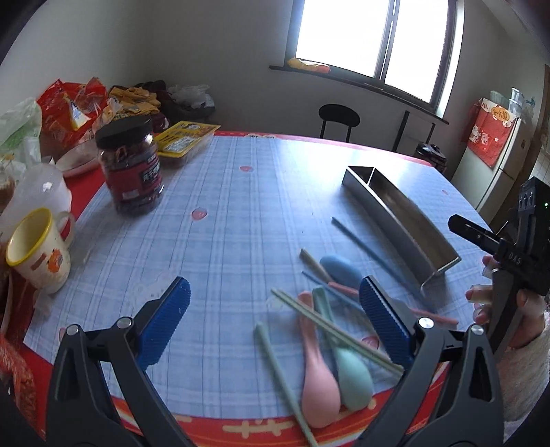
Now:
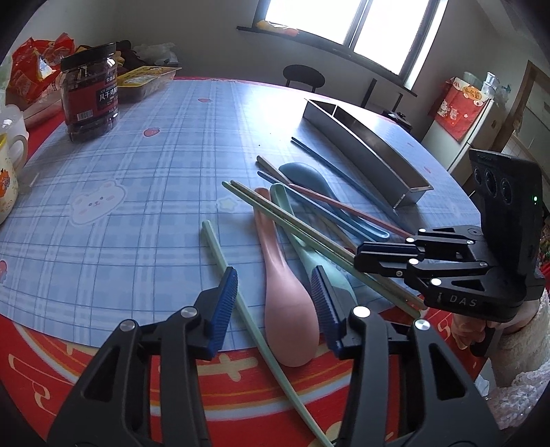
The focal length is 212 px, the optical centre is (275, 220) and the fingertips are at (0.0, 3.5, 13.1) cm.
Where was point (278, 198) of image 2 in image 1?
[319, 299]
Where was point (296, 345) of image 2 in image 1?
[322, 416]
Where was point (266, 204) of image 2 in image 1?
[309, 312]
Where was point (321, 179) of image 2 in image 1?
[357, 273]
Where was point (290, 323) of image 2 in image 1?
[319, 403]
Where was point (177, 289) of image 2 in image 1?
[237, 376]
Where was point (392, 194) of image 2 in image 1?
[420, 273]
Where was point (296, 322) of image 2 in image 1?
[324, 402]
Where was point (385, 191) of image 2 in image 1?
[415, 269]
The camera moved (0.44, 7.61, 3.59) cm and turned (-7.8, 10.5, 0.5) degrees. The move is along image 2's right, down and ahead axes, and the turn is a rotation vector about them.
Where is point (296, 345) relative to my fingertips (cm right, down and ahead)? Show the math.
Same point in image 1: (322, 416)
Lens distortion: too large to triangulate
Estimated depth ≈ 11.4 cm
Right of the camera ≈ 1.3 cm
Down from the camera ≈ 7.7 cm
Offset = (right, down, depth) − fingertips = (1.3, 7.7, 11.4) − (0.0, 3.5, 13.1) = (1.3, 4.2, -1.7) cm
Between the fingers? no
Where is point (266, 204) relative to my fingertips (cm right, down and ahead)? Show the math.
Same point in image 1: (309, 312)
Lens distortion: too large to triangulate
Estimated depth ≈ 17.7 cm
Right of the camera = (x − centre x) × depth / focal length = (266 − 275) × 17.7 / 212 = -0.8 cm
Down from the camera = (y − centre y) × depth / focal length = (204 − 220) × 17.7 / 212 = -1.3 cm
Offset = (right, down, depth) − fingertips = (-0.8, -1.3, 17.7) − (0.0, 3.5, 13.1) = (-0.8, -4.8, 4.6) cm
Between the fingers? no
